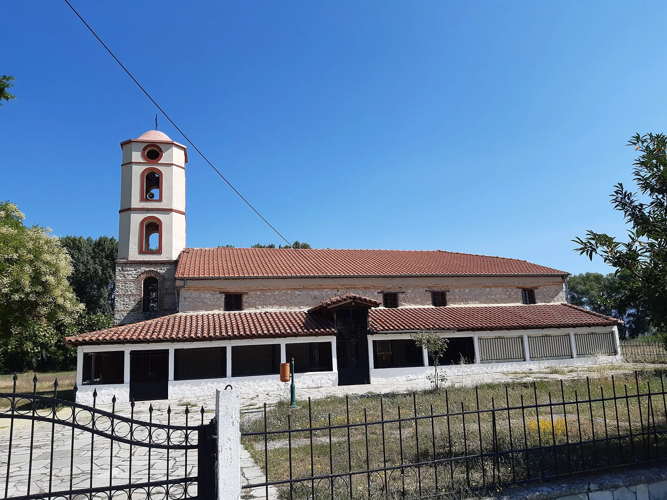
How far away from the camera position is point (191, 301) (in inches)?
851

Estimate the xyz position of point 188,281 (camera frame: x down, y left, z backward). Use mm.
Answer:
(1558, 7175, -21578)

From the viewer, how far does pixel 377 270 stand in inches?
980

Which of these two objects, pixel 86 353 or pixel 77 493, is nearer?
pixel 77 493

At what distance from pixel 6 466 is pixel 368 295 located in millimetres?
17612

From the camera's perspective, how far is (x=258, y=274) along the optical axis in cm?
2256

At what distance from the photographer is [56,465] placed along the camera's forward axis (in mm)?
8180

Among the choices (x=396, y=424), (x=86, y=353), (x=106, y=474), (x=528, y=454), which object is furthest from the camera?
(x=86, y=353)

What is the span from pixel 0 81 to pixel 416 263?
21.7 meters

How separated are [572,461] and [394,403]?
746 cm

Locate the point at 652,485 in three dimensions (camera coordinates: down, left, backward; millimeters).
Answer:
(2867, -3891, -5305)

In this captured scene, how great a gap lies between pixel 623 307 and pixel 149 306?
22.1 m

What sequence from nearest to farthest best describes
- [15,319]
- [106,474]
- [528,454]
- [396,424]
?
[528,454], [106,474], [396,424], [15,319]

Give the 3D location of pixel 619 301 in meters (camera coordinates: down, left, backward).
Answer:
(0.77, -4.28, -6.52)

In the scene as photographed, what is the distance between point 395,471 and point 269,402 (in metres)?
9.34

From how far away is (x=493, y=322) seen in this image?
22.4 metres

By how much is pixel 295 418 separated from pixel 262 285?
461 inches

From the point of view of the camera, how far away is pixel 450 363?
70.2 ft

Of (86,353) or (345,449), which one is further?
(86,353)

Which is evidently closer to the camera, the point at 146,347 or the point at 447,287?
the point at 146,347

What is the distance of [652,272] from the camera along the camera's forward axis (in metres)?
6.23

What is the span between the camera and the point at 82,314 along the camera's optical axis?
30.7 meters

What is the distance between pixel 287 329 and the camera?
19203 mm
